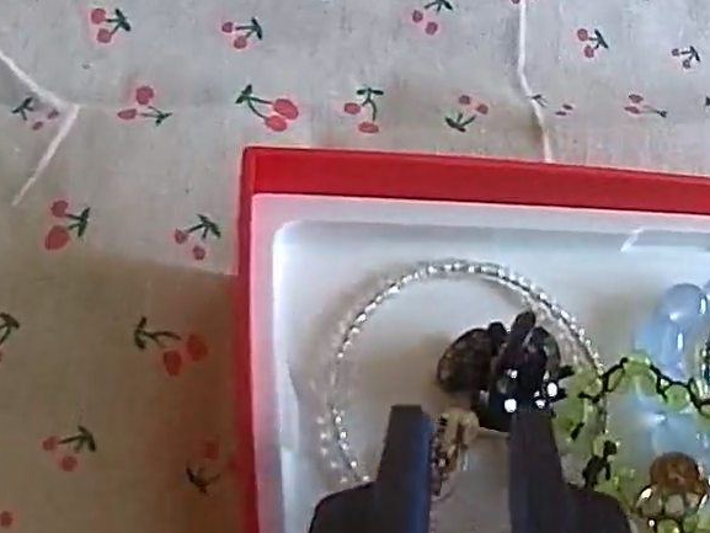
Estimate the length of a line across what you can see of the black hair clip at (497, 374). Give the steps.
Real size ~ 2.2 cm
Edges: (461, 399), (552, 337)
Size in the image = sqrt((552 - 461)**2 + (399 - 337)**2) = 110 px
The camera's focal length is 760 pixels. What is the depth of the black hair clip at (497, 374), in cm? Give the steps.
Depth = focal length * real size / size in the image = 760 * 2.2 / 110 = 15.2 cm
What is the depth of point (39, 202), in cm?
16.8
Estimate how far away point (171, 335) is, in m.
0.17
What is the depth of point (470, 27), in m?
0.23
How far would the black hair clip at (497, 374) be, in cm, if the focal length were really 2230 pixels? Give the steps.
Depth = focal length * real size / size in the image = 2230 * 2.2 / 110 = 44.6 cm
